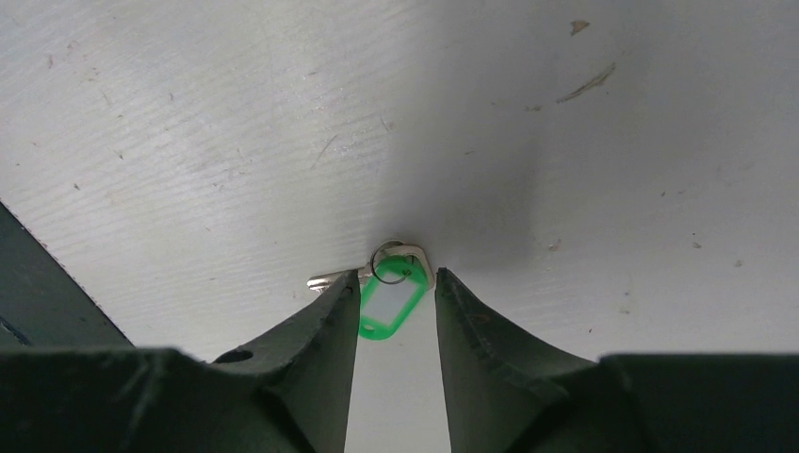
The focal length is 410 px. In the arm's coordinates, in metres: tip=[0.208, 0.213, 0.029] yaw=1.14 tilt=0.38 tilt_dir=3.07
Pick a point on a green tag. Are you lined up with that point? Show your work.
Green tag: pixel (389, 301)
Where the gripper would land: (399, 267)
Offset right in the picture ≈ -0.004 m
Offset up in the picture ≈ -0.020 m
Picture right, in the arm's axes = (cos(yaw), sin(yaw)) = (cos(1.14), sin(1.14)) = (0.418, 0.909)
Picture up, in the arm's axes = (-sin(yaw), cos(yaw)) = (-0.909, 0.418)
Move = offset right × picture right + offset up × picture up = -0.004 × (0.418, 0.909) + (-0.020) × (-0.909, 0.418) = (0.017, -0.012) m
New position = tip + move = (0.208, 0.213) + (0.017, -0.012) = (0.225, 0.201) m
Distance to move = √(0.017² + (-0.012)²) = 0.021 m
Lined up (within 0.02 m)? 0.021 ≥ 0.02, so no
